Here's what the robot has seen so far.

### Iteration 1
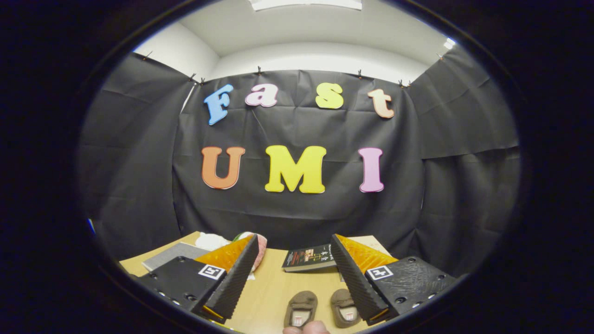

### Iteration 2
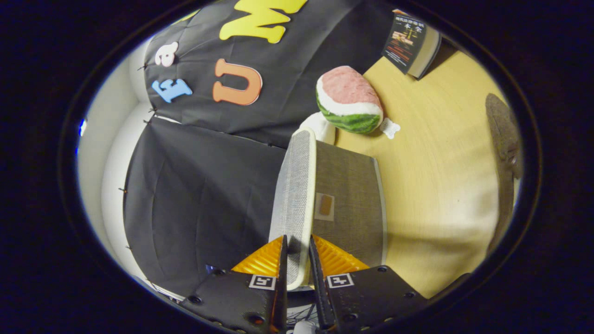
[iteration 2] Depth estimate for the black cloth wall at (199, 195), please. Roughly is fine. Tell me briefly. Roughly 90 centimetres from the viewpoint.
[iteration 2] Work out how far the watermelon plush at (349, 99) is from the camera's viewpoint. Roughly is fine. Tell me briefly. 28 centimetres.
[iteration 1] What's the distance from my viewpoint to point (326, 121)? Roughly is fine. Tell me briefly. Depth: 90 centimetres.
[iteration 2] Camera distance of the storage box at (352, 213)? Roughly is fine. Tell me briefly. It's roughly 21 centimetres from the lens.
